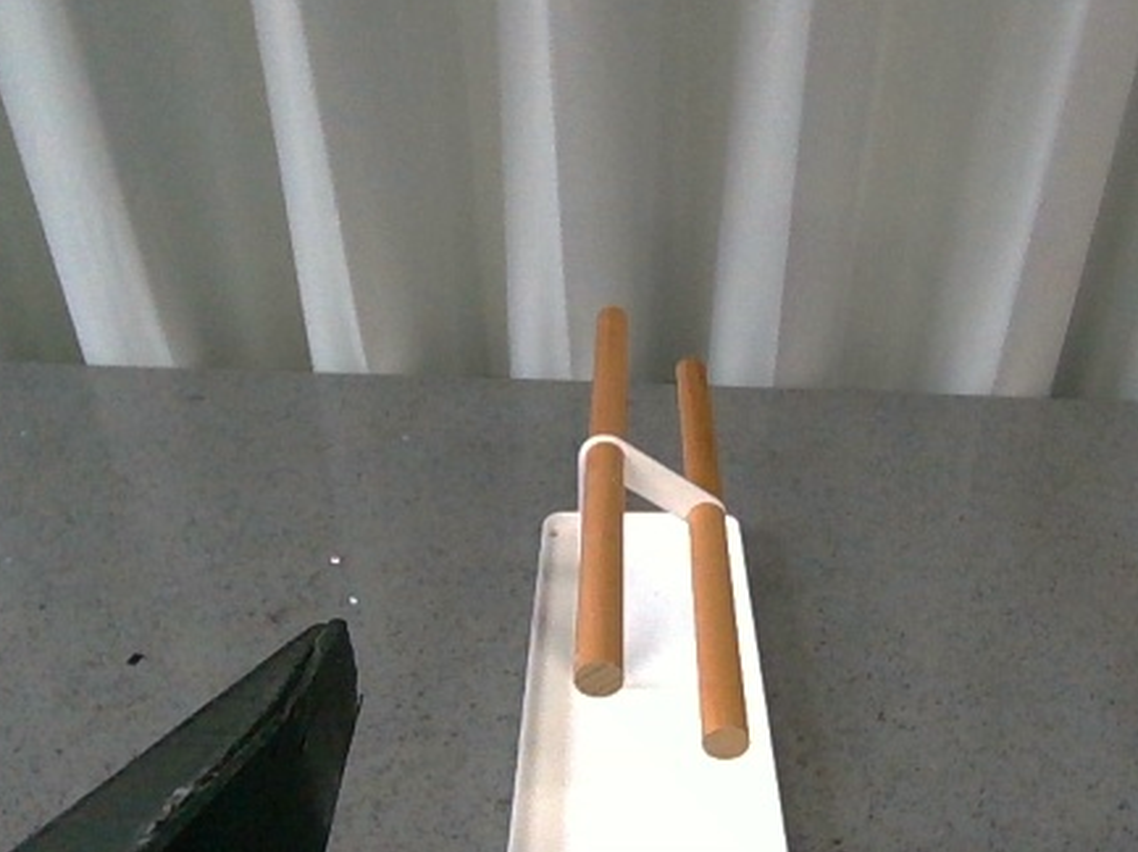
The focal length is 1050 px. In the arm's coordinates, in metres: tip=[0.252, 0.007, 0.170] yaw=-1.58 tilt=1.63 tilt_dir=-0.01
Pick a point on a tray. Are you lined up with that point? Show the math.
Tray: pixel (634, 813)
Where the gripper would land if it went straight down: below the picture
Error right in the picture ≈ -0.017 m
Error up in the picture ≈ 0.229 m
Picture right, in the arm's axes = (cos(yaw), sin(yaw)) = (cos(-1.58), sin(-1.58)) = (-0.009, -1.000)
Picture up, in the arm's axes = (-sin(yaw), cos(yaw)) = (1.000, -0.009)
Move = error right * picture right + error up * picture up = -0.017 * (-0.009, -1.000) + 0.229 * (1.000, -0.009) = (0.229, 0.015) m
Target = tip + move = (0.252, 0.007) + (0.229, 0.015) = (0.481, 0.022) m
Length of the move = sqrt(0.229^2 + 0.015^2) = 0.229 m
Lined up (within 0.02 m)? 0.229 >= 0.02, so no
